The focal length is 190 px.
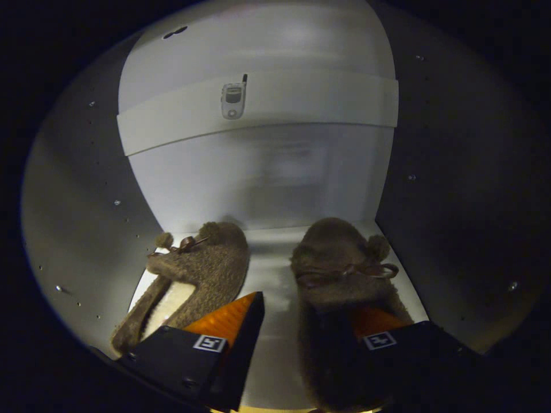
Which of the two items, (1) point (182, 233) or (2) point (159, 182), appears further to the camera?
(1) point (182, 233)

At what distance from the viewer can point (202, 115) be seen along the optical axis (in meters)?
0.165

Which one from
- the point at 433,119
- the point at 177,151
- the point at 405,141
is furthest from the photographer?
the point at 177,151

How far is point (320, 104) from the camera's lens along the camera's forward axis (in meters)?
0.156

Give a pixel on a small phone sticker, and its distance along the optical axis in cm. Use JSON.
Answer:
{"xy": [233, 98], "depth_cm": 15.5}

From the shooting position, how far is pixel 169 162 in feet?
0.651

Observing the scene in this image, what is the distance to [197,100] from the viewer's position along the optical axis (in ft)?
0.504

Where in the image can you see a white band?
[327,106]

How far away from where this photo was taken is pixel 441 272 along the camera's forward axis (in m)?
0.108

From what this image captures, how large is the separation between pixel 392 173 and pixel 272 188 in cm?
14.5

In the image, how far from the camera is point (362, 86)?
0.137 metres

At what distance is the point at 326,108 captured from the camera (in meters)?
0.158

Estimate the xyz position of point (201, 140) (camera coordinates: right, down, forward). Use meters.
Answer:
(-0.083, -0.082, 0.184)

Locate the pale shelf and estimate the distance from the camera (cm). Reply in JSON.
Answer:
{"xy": [272, 258], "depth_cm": 21.1}

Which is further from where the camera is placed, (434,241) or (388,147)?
(388,147)

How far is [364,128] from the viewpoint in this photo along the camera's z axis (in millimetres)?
168

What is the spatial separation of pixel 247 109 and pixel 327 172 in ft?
0.387

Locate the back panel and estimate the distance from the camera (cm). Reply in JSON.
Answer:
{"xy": [269, 183], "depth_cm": 21.9}

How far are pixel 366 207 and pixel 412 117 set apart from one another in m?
0.151

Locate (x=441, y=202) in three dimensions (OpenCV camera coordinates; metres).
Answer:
(0.138, -0.006, 0.112)

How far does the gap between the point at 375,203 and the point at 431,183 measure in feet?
0.363

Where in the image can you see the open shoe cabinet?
(97,189)
